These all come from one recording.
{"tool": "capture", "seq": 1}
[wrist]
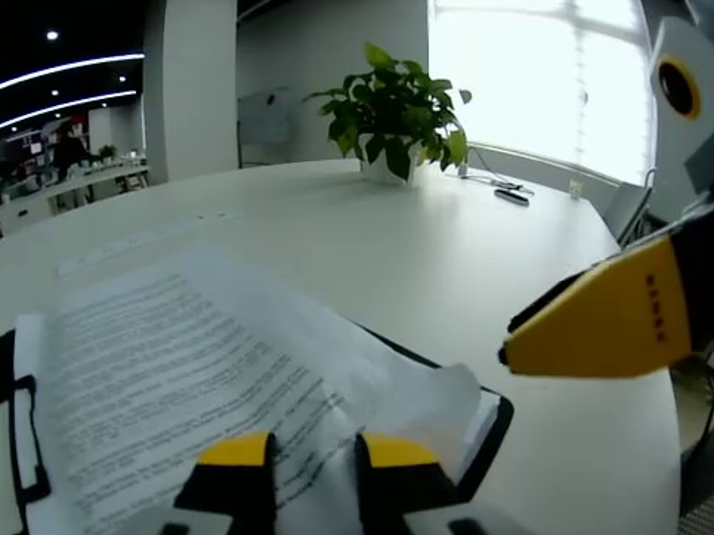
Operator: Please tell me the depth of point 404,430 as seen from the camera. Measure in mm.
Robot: around 116 millimetres
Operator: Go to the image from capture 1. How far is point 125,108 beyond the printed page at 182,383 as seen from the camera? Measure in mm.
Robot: around 4606 millimetres
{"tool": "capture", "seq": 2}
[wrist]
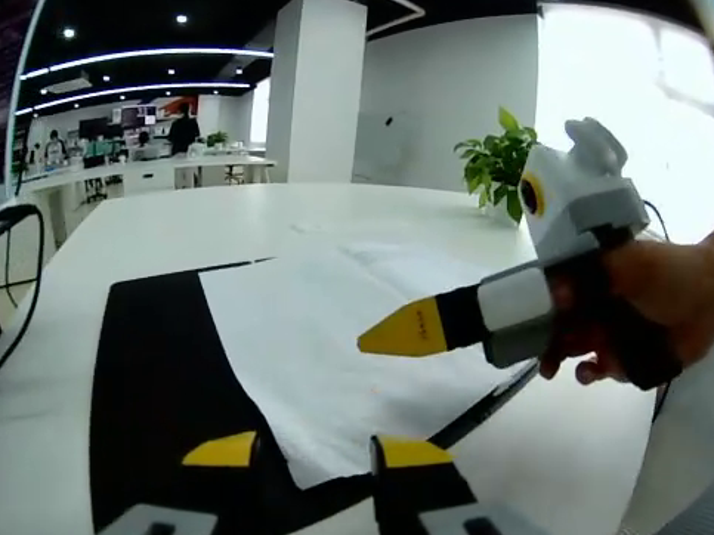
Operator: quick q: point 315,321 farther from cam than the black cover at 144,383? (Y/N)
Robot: Y
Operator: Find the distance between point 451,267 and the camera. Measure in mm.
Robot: around 443 millimetres
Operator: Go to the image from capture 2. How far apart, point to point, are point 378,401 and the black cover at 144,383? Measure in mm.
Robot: around 167 millimetres
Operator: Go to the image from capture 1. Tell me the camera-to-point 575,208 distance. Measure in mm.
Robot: around 904 millimetres
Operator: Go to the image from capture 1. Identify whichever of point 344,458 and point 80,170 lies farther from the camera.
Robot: point 80,170
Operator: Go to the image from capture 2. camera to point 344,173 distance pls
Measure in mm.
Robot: around 3168 millimetres
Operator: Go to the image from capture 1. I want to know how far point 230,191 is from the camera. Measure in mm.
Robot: around 642 millimetres
